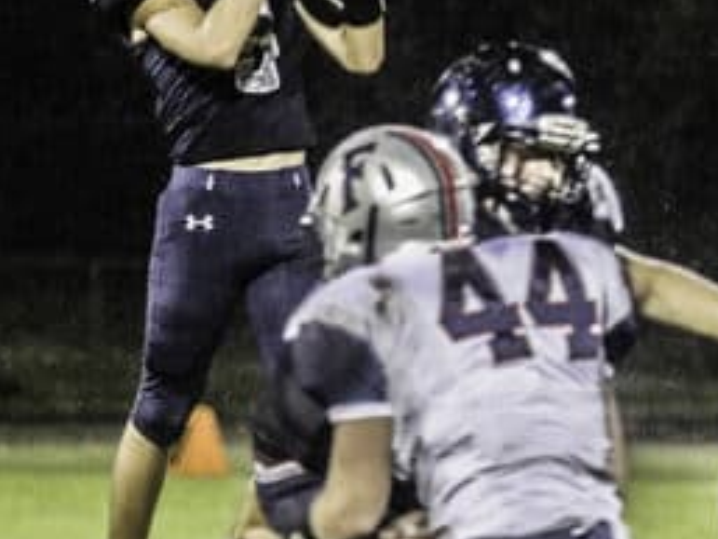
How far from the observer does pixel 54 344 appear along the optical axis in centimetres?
5601

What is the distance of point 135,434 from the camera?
17.5 metres

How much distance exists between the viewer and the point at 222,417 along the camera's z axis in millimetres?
50266

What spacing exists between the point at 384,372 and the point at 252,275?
5.03 m

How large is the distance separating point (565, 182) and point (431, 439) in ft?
3.29

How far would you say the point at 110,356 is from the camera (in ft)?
185

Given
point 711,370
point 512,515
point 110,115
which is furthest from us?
point 110,115

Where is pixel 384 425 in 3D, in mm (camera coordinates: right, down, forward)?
(48, 300, 12153)

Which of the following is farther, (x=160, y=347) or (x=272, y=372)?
(x=160, y=347)

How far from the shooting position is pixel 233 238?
1708cm

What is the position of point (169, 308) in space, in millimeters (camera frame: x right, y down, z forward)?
(-518, 106, 17245)

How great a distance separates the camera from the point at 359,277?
1228cm

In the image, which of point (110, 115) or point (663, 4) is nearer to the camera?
point (663, 4)

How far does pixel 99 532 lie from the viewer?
3244cm

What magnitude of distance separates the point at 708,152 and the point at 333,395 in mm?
46944

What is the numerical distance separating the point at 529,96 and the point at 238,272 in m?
4.44

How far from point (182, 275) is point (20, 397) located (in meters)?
36.1

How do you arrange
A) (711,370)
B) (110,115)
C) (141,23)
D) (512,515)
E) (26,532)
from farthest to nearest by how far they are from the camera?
(110,115) > (711,370) > (26,532) > (141,23) > (512,515)

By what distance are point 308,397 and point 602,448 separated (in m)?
0.59

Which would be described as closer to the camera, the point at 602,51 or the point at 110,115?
the point at 602,51

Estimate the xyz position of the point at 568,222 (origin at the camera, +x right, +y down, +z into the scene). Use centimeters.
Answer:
(44, -10, 1321)

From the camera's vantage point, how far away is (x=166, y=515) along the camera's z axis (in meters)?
33.2

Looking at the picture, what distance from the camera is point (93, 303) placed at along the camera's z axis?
185 ft
